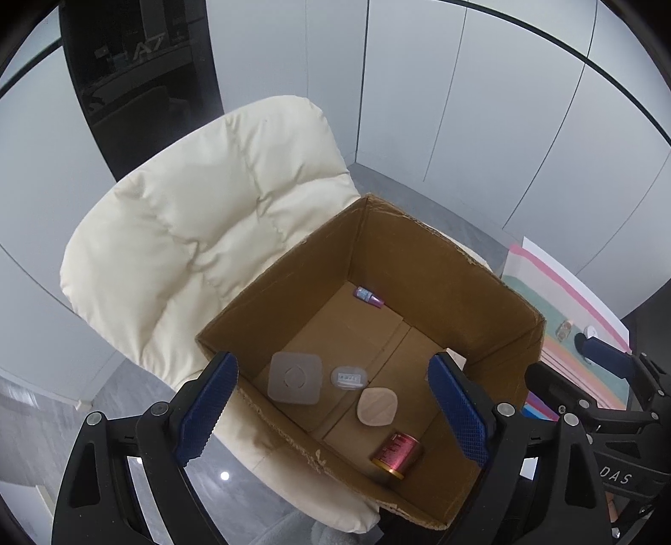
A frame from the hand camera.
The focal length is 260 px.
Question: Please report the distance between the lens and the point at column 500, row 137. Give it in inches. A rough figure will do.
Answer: 32 inches

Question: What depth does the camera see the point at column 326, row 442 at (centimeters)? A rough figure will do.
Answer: 34 centimeters

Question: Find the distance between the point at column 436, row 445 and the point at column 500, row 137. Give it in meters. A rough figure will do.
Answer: 1.09 meters

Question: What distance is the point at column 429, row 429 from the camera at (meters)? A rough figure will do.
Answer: 0.35 meters

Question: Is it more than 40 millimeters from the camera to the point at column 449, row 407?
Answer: yes

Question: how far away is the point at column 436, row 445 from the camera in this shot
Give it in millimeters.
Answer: 293 millimeters

